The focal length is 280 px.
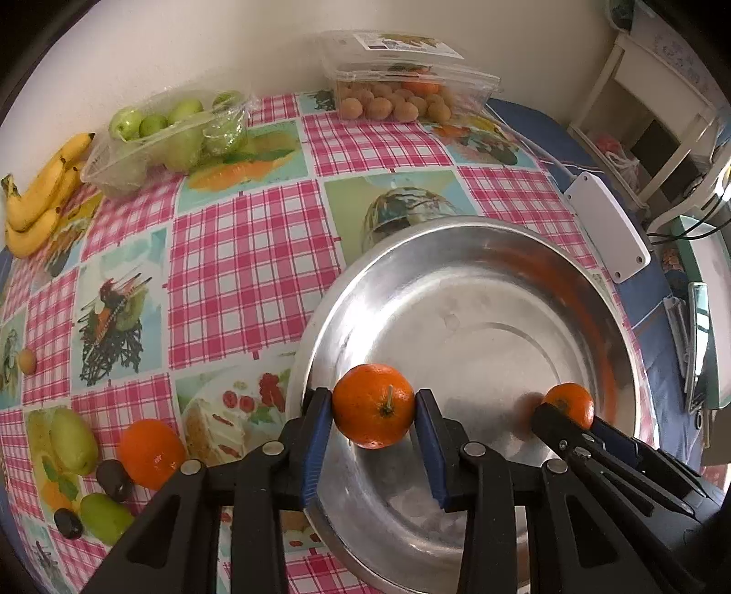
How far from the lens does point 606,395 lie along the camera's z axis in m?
0.15

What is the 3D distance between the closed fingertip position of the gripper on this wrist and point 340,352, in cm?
2.7

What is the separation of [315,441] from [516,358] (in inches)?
5.58

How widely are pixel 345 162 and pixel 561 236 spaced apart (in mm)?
209

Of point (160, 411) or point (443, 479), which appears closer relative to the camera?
point (443, 479)

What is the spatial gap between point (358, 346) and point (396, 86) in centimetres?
24.1

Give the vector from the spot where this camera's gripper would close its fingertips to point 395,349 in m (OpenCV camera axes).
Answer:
(0.015, -0.019, 0.029)

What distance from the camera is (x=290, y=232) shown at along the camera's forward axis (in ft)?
0.59

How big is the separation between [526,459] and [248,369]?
0.18 metres

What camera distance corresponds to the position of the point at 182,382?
0.14 metres

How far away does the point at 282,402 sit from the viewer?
14.5 cm

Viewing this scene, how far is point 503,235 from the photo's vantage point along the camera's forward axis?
0.16 metres

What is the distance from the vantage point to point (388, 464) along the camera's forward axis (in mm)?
138

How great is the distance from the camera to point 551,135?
0.979 feet

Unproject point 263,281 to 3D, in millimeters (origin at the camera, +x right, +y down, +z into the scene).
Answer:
(-68, -25, 167)

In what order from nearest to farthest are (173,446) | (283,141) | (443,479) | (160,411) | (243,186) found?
(443,479)
(173,446)
(160,411)
(243,186)
(283,141)

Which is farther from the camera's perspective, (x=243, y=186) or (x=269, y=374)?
(x=243, y=186)

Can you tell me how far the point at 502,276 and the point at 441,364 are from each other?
7.8cm

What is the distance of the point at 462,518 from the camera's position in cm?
12.9

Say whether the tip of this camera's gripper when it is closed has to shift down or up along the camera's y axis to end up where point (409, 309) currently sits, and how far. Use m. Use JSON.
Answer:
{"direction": "up", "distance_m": 0.042}

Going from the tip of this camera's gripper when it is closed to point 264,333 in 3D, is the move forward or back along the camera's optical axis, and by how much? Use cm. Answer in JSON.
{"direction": "forward", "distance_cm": 2.6}

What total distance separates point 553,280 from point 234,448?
23.6 cm

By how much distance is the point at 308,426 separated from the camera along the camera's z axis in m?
0.09

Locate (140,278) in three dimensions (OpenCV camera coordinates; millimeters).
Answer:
(-175, -33, 159)

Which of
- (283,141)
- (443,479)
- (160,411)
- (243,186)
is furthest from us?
(283,141)

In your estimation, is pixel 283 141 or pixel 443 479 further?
pixel 283 141

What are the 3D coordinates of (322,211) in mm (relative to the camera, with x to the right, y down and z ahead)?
(-34, -79, 189)
